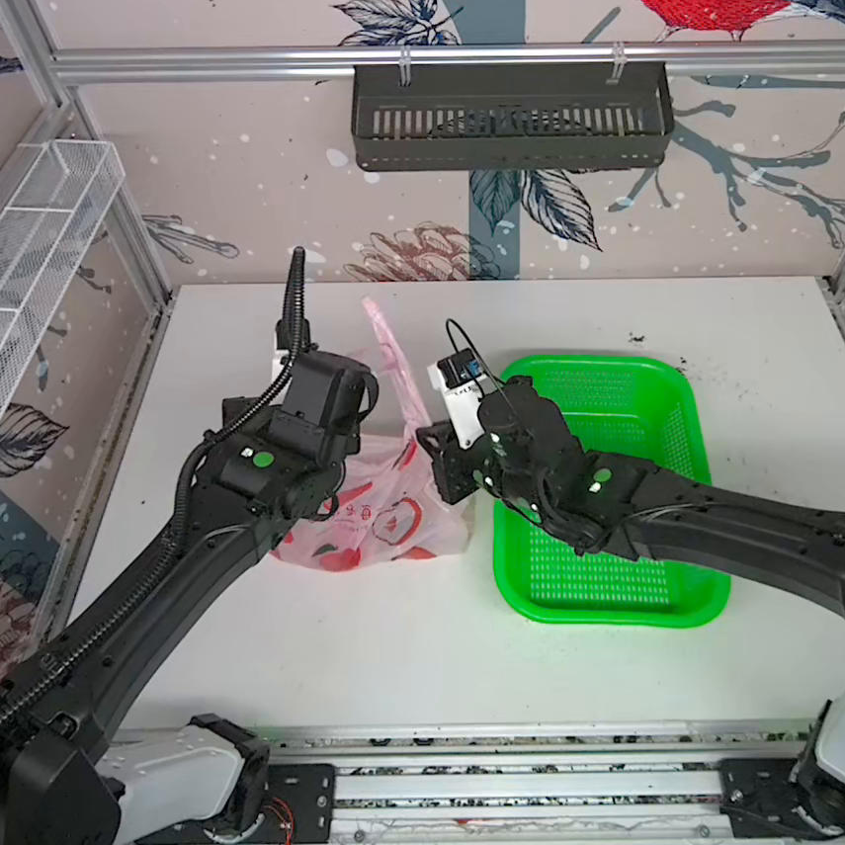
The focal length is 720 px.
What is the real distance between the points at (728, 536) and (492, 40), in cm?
73.7
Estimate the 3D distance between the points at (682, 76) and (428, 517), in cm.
70.3
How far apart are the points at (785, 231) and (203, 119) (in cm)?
95.3
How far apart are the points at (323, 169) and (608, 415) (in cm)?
57.7
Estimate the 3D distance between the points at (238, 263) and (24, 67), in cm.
42.5
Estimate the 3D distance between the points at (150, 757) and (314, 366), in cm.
31.9
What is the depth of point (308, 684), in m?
0.834
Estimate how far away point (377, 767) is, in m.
0.777
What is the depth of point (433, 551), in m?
0.895
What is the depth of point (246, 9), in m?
0.937
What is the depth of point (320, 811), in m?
0.736
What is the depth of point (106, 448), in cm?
110.8
